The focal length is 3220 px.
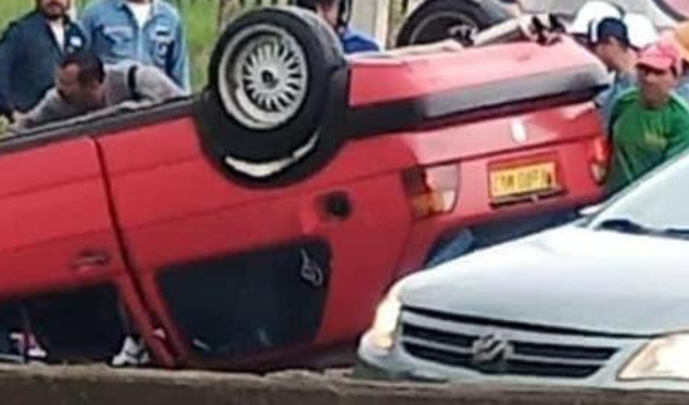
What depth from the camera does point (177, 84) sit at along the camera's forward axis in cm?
1367

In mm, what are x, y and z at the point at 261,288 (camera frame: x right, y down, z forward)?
(-308, 316, 11880)

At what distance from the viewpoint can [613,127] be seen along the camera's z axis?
12.4 m

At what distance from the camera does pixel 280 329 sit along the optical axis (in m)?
11.9

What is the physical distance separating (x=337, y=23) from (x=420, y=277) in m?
3.90

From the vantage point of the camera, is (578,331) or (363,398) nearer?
(363,398)

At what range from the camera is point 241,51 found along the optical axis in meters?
11.6

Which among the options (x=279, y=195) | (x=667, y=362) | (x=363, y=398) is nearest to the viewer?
(x=363, y=398)

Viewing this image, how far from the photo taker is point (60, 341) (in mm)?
12205

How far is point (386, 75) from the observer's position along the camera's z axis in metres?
11.5

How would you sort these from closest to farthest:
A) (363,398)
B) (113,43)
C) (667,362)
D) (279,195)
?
(363,398)
(667,362)
(279,195)
(113,43)

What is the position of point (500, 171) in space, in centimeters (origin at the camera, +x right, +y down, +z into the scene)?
(57, -11, 1180)

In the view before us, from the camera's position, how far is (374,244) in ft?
38.2

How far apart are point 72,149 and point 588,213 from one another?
82.1 inches

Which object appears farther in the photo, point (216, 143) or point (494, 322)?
point (216, 143)

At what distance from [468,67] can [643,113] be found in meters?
0.96

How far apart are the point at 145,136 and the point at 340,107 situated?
30.3 inches

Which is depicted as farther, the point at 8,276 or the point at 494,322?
the point at 8,276

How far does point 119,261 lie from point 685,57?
277cm

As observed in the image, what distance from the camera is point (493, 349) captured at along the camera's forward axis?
931 cm

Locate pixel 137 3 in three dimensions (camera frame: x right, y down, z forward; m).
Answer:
(-0.91, -0.87, 14.08)

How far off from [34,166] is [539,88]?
1893 mm

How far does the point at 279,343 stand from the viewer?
1195cm
